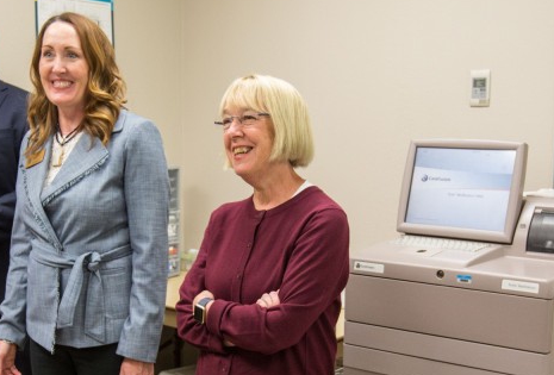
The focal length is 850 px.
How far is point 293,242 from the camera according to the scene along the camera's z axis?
174 cm

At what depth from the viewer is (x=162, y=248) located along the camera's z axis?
2.06m

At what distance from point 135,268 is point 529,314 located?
0.94 m

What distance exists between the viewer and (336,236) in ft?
5.68

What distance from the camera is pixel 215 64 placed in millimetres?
3708

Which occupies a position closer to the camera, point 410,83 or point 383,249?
point 383,249

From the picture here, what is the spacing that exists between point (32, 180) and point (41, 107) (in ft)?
0.63

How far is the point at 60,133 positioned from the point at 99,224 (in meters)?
0.28

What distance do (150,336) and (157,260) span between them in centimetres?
19

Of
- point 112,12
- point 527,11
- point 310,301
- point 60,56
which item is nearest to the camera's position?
point 310,301

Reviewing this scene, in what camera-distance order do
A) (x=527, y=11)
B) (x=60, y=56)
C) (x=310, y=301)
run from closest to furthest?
(x=310, y=301) < (x=60, y=56) < (x=527, y=11)

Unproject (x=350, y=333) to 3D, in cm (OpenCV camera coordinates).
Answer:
(20, 39, 225)

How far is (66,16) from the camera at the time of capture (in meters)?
2.09

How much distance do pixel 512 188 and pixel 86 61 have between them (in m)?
1.12

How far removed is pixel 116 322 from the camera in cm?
203

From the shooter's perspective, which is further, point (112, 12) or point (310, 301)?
point (112, 12)

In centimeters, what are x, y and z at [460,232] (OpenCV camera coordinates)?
(48, 12, 226)

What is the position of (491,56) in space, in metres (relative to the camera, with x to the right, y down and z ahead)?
(0.71, -0.43, 2.89)

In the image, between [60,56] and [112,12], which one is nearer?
[60,56]

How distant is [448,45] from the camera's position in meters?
2.98

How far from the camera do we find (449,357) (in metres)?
2.08

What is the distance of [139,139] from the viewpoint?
2.06 m

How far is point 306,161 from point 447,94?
1.27 m
